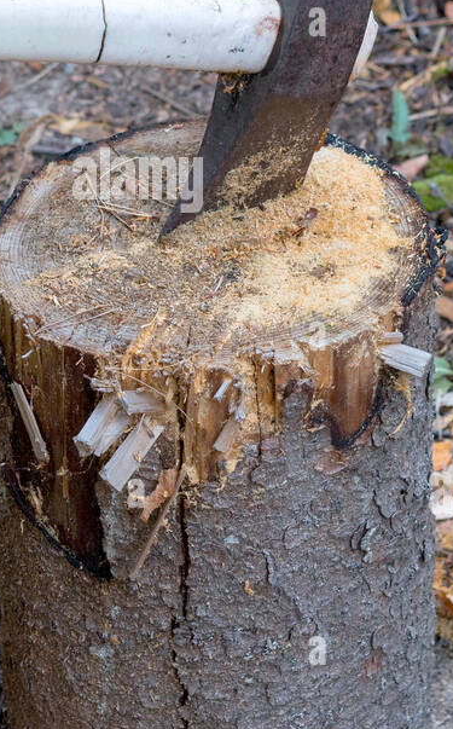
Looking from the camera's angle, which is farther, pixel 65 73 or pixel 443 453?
pixel 65 73

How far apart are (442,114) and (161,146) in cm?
159

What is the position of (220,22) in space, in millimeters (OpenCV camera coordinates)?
(-7, -458, 1935)

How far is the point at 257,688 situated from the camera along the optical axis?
2.20 metres

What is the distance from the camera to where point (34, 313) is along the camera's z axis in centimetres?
204

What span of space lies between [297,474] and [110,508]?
26 centimetres

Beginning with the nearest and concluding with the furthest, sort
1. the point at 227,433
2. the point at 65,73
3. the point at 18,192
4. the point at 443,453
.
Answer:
the point at 227,433 < the point at 18,192 < the point at 443,453 < the point at 65,73

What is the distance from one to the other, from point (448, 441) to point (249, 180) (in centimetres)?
106

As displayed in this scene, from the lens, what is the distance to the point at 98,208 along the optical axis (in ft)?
7.46

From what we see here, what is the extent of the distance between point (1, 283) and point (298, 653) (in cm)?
70

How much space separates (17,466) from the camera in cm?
215

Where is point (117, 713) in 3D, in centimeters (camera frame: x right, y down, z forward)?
(-17, 53, 226)

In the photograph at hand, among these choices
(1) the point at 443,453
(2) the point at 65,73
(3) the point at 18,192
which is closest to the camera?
(3) the point at 18,192

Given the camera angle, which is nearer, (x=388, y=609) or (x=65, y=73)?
(x=388, y=609)

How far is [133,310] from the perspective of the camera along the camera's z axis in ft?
6.73

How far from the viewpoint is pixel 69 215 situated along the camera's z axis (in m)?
2.26

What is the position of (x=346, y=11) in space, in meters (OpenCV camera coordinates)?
(0.16, -0.48, 1.96)

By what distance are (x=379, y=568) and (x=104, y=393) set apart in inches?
21.2

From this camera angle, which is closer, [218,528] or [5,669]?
[218,528]

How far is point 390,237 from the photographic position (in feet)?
7.27

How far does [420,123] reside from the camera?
379cm

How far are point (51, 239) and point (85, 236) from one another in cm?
5

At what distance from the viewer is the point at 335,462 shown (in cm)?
207
